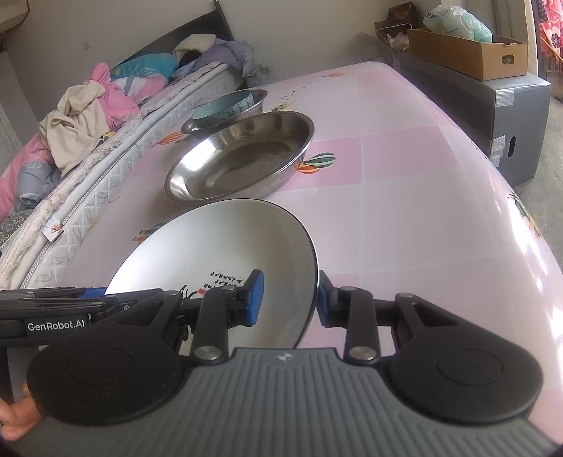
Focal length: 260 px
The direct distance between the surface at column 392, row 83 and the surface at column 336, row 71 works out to 7.9 inches.
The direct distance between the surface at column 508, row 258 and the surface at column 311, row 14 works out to 78.4 inches.
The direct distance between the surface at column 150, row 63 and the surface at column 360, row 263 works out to 74.4 inches.
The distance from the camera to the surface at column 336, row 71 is 23.2 inches.
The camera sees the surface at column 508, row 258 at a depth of 5.6 inches.
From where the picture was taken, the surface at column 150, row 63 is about 55.4 inches away.
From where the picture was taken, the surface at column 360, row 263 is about 7.3 inches away.
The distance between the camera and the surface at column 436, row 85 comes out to 29.5 inches.
